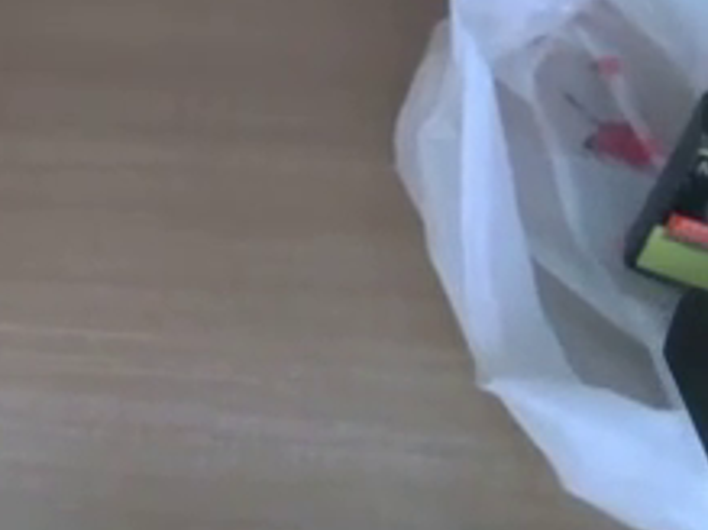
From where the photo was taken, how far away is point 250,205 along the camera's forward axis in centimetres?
58.0

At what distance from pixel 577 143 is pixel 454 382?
0.177m

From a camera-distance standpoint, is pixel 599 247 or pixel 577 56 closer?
pixel 599 247

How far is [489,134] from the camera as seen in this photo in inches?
20.18

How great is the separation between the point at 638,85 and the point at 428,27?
130 mm

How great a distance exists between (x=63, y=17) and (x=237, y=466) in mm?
326

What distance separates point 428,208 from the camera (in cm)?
53.1

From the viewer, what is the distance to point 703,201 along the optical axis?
0.535m

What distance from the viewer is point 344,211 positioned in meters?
0.586

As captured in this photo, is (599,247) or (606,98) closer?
(599,247)

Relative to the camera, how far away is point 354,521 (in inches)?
18.42

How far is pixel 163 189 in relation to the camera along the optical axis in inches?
22.76

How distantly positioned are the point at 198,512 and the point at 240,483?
24mm

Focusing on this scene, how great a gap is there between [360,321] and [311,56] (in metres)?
0.197

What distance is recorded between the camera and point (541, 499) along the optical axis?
0.490m

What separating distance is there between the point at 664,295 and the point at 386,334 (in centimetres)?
14.2

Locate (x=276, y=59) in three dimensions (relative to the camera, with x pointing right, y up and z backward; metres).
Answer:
(-0.048, 0.121, -0.657)

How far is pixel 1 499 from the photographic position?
0.447m

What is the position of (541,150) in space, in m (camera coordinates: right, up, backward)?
(0.099, 0.060, -0.620)

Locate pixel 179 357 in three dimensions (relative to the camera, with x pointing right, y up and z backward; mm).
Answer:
(-84, -45, -510)
